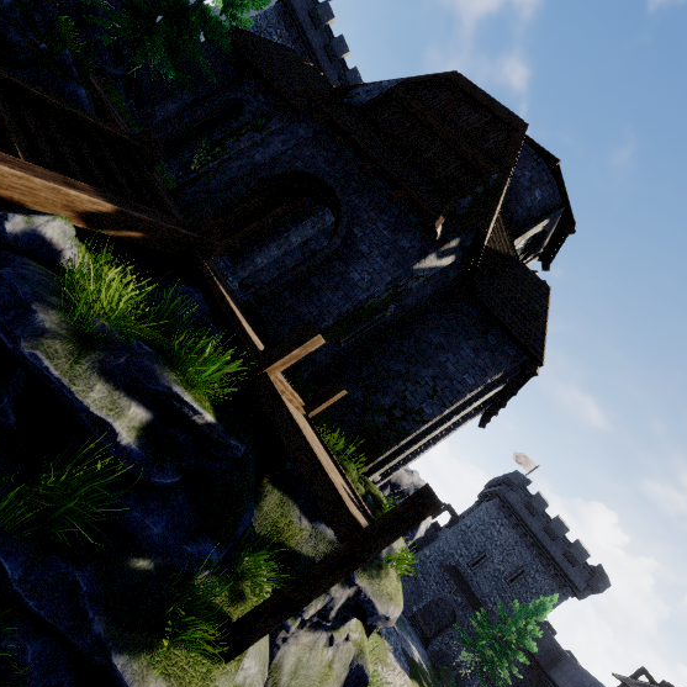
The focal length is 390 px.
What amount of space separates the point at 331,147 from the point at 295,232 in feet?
11.9

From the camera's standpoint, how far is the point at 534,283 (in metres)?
13.6

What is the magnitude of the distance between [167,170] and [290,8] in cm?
2667

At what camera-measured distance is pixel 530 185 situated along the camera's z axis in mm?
14380

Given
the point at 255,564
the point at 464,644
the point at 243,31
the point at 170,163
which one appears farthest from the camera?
the point at 464,644

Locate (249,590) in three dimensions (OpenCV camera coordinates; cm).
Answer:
(-134, 353, 554)

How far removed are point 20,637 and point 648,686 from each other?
41.3 meters

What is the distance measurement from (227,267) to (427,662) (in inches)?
1308

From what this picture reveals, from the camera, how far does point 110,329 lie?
4409mm

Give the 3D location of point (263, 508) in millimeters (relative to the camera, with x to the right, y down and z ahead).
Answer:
(-1501, 3104, 7305)

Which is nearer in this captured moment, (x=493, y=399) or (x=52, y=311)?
(x=52, y=311)

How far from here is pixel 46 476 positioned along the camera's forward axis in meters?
3.99

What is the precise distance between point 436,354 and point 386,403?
6.89ft

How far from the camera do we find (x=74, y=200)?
5.58 meters

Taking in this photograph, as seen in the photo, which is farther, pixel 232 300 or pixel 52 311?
pixel 232 300

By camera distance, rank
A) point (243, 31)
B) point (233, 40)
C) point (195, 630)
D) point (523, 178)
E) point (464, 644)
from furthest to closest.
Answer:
point (464, 644) > point (243, 31) > point (233, 40) > point (523, 178) > point (195, 630)

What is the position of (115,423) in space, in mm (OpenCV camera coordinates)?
(-2421, 854, 4157)

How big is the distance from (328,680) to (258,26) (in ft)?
137

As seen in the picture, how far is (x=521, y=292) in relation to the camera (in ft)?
42.0

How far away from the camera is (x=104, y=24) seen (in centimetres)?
1404

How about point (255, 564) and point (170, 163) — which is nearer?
point (255, 564)

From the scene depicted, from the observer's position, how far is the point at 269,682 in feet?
23.6

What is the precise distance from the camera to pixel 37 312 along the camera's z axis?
399cm
